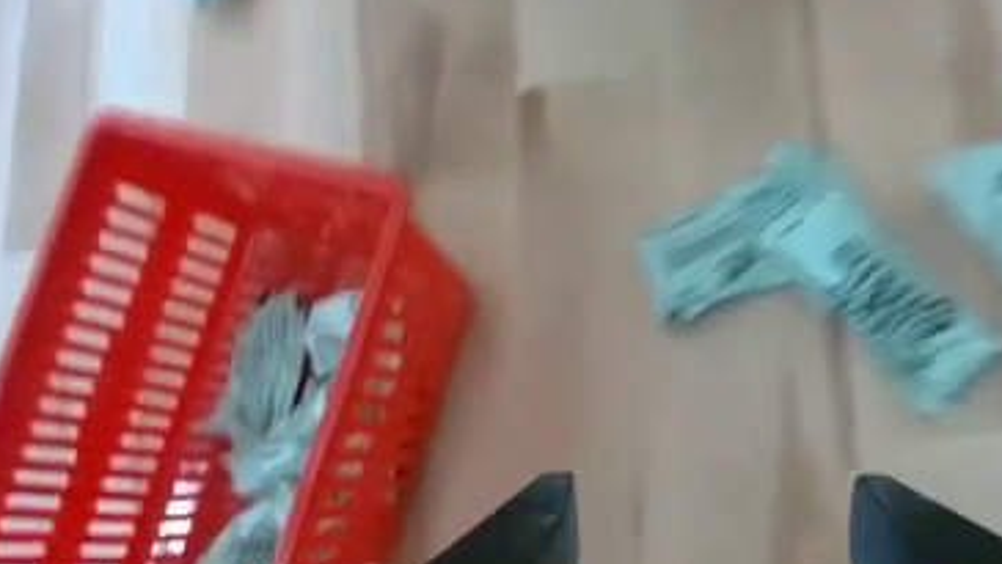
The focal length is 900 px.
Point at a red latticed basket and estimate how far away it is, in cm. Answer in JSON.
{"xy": [161, 447], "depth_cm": 27.6}
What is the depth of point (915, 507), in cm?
9.5
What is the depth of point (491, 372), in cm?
24.9
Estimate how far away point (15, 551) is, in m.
0.249
